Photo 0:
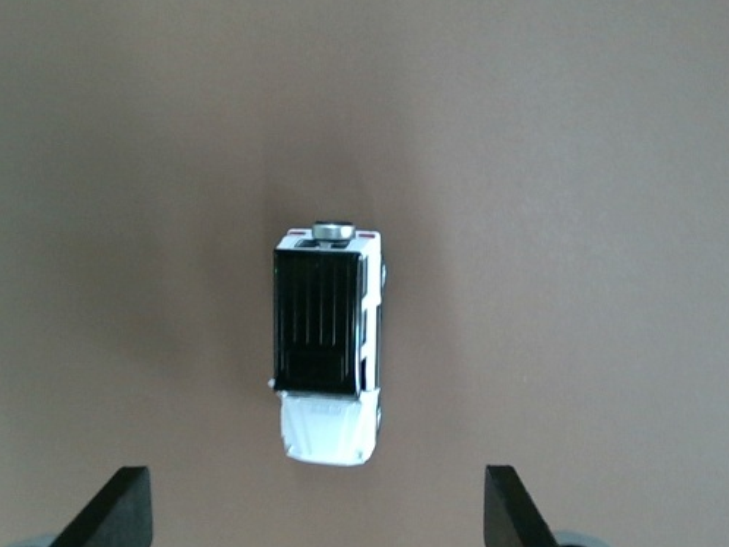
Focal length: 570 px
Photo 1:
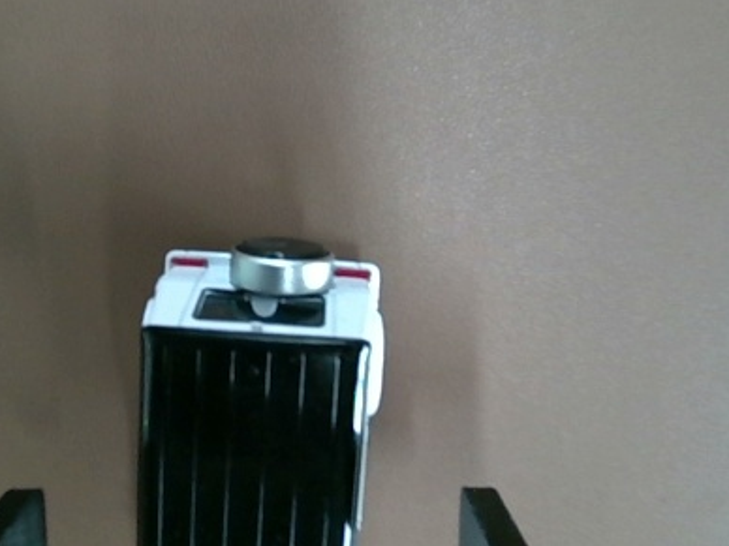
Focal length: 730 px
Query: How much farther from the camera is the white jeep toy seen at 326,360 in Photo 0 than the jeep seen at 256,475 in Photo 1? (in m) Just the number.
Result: 0.136
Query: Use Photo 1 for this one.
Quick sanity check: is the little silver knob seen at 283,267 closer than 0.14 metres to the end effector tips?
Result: yes
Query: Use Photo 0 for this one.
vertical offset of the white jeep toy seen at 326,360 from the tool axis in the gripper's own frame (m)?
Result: up by 0.007
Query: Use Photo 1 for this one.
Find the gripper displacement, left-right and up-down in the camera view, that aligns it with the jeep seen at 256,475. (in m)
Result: right by 0.003, then up by 0.020
